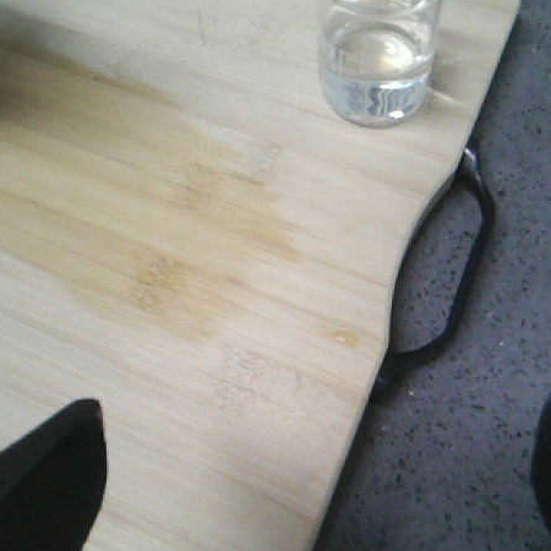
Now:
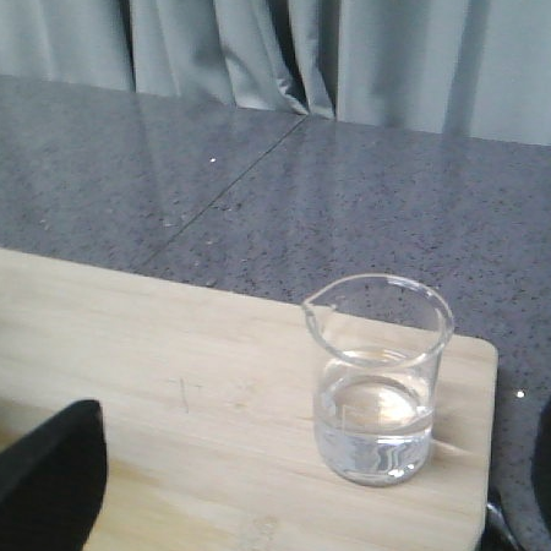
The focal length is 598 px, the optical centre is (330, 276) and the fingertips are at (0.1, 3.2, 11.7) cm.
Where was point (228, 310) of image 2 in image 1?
out of view
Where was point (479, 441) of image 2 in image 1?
[474, 93]
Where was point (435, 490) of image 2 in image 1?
[421, 134]
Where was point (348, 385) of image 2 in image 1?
[354, 30]
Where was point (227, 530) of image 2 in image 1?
[238, 151]
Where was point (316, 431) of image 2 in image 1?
[320, 73]
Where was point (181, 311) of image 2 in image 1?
out of view
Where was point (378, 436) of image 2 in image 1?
[374, 82]
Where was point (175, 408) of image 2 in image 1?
[193, 40]
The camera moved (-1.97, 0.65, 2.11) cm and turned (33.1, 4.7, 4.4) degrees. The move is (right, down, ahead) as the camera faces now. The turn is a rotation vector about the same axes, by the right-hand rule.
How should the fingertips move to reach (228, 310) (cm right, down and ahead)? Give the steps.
Match in image 1: out of view, so can't triangulate
Depth by eye ≈ 29.8 cm
Right of the camera = (x − centre x) × depth ÷ focal length = (228 − 330) × 29.8 ÷ 598 = -5.1 cm
Down from the camera = (y − centre y) × depth ÷ focal length = (310 − 276) × 29.8 ÷ 598 = 1.7 cm
Offset = (right, down, depth) − fingertips = (-5.1, 1.7, 29.8) − (0.1, 3.2, 11.7) = (-5.2, -1.5, 18.1) cm
Between the fingers? no
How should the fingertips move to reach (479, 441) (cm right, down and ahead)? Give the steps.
Match in image 1: (474, 93)
Lens distortion: small
With the camera's turn undone = (474, 93) rotated by (-33.1, -4.7, -4.4) degrees = (420, 440)
Disparity in x = 420 − 479 = -59 px
Pixels from centre = 420 − 330 = 90 px
Depth = (focal length × move right − pixels from centre × move ahead) ÷ disparity = (598 × (-1.97) − 90 × 2.11) ÷ (-59) = (-1178.06 − 189.9) ÷ (-59) = -1367.96 ÷ (-59) = 23.2 cm
Right of the camera = (x − centre x) × depth ÷ focal length = (479 − 330) × 23.2 ÷ 598 = 5.8 cm
Down from the camera = (y − centre y) × depth ÷ focal length = (441 − 276) × 23.2 ÷ 598 = 6.4 cm
Offset = (right, down, depth) − fingertips = (5.8, 6.4, 23.2) − (0.1, 3.2, 11.7) = (5.7, 3.2, 11.5) cm
Between the fingers? no
